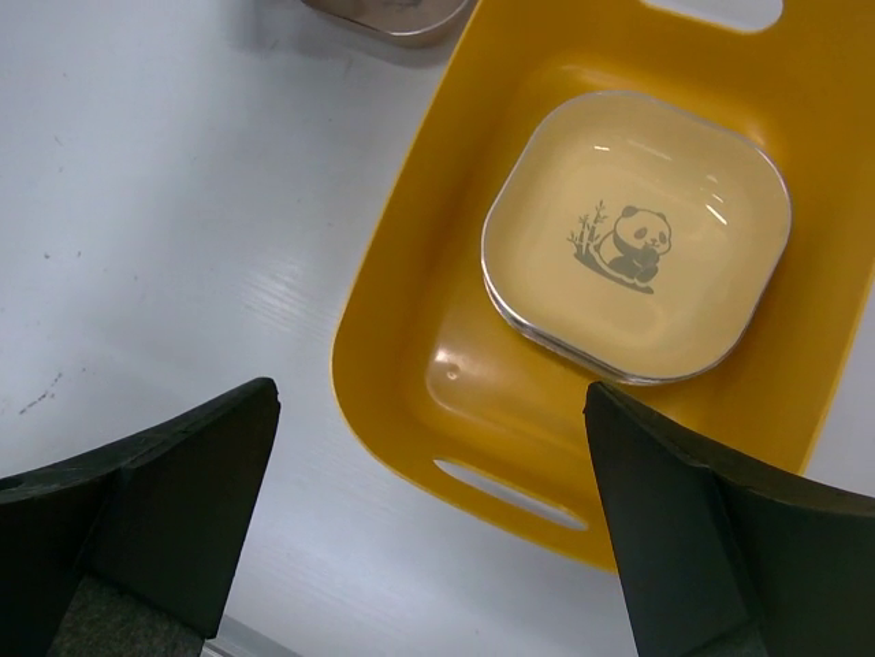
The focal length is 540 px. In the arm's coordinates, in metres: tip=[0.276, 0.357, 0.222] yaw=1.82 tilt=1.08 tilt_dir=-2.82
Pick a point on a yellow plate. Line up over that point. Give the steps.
Yellow plate: at (439, 382)
Where the gripper would land: (484, 418)
Gap right in the picture ≈ -0.028 m
Gap up in the picture ≈ 0.023 m
Picture right, in the arm's axes = (cos(yaw), sin(yaw)) = (cos(1.82), sin(1.82)) = (-0.247, 0.969)
Picture up, in the arm's axes = (-sin(yaw), cos(yaw)) = (-0.969, -0.247)
Move = gap right × picture right + gap up × picture up = -0.028 × (-0.247, 0.969) + 0.023 × (-0.969, -0.247) = (-0.015, -0.033) m
Target = tip + move = (0.276, 0.357) + (-0.015, -0.033) = (0.261, 0.324) m
Distance to move = √((-0.015)² + (-0.033)²) = 0.036 m
Lined up before moving (within 0.02 m)? 0.036 ≥ 0.02, so no
